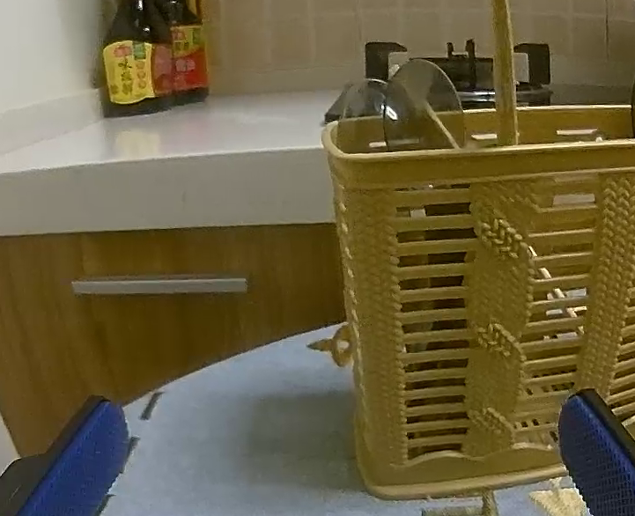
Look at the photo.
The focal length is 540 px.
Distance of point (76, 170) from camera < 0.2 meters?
No.
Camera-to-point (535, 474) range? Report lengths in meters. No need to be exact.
Approx. 0.20 meters.
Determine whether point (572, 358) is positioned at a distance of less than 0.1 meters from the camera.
No.
